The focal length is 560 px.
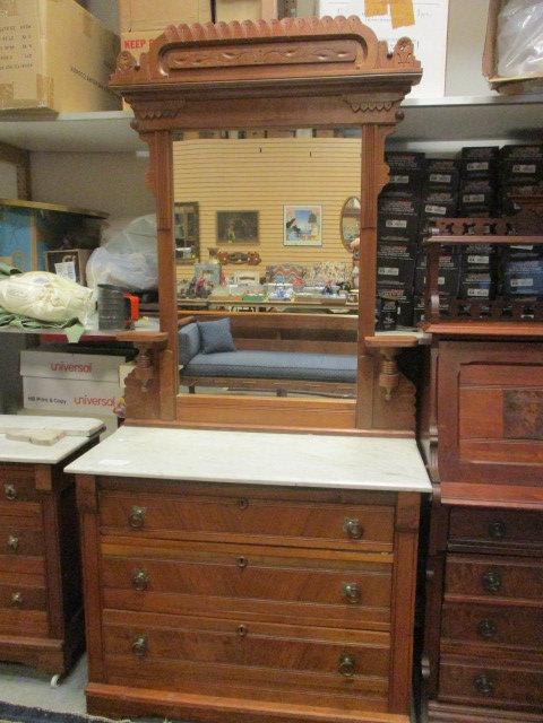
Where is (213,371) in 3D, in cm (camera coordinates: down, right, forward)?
(3, -19, 186)

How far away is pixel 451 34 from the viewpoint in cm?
196

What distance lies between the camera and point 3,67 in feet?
5.96

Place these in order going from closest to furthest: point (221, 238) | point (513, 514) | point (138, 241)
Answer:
point (513, 514) → point (221, 238) → point (138, 241)

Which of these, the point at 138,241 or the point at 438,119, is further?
the point at 138,241

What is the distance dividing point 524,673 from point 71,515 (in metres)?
1.46

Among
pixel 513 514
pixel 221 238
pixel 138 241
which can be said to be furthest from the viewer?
pixel 138 241

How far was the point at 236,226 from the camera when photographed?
5.82ft

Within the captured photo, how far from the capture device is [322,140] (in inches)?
66.9

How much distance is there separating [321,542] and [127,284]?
1.18 m

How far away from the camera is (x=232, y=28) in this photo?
1.64 meters

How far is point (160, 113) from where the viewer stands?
5.64 feet

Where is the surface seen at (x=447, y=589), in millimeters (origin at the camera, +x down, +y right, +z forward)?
(636, 491, 1553)

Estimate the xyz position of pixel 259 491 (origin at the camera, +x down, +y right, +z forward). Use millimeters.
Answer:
(359, -33, 1526)

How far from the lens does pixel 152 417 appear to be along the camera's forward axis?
1.88 meters

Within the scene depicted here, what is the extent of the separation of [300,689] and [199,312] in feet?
3.86

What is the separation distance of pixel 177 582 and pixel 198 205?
45.5 inches

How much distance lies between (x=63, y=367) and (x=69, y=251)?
0.45m

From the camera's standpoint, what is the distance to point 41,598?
5.95 ft

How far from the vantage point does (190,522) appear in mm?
1580

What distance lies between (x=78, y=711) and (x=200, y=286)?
4.54 ft

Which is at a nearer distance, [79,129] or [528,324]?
[528,324]
